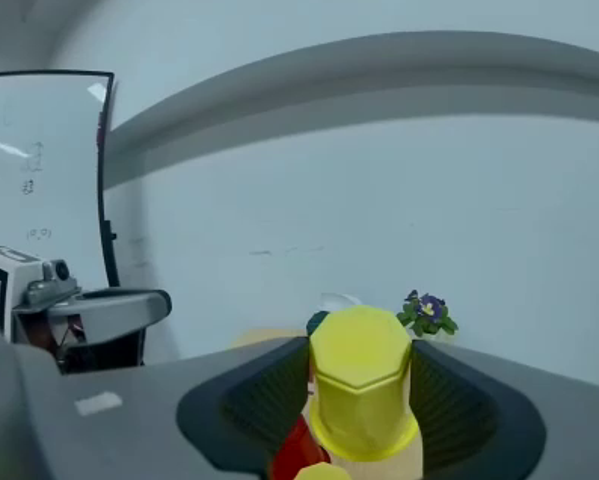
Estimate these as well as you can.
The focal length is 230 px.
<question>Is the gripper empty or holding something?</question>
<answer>Holding something</answer>
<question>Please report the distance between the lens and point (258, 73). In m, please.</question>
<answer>Somewhere near 0.543 m.</answer>
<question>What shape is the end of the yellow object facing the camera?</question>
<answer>It is a flat polygon with several straight sides.</answer>
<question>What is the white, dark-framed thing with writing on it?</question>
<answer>A whiteboard</answer>
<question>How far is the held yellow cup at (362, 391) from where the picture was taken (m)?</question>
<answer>Its depth is about 0.091 m.</answer>
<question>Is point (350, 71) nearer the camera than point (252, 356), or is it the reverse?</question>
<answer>Closer: point (252, 356)</answer>
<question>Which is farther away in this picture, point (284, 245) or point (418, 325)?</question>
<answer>Point (284, 245), it's more distant.</answer>
